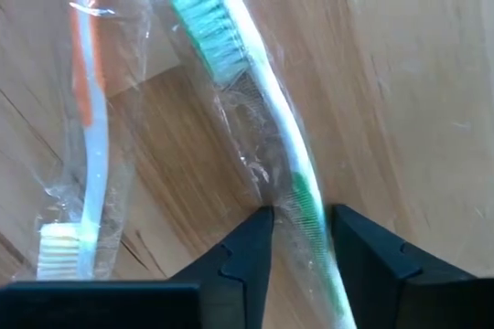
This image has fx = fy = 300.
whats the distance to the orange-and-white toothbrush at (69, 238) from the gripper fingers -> 7.9 centimetres
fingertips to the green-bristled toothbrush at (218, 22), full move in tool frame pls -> Left by 2.7 centimetres, up by 6.4 centimetres, back by 0.6 centimetres
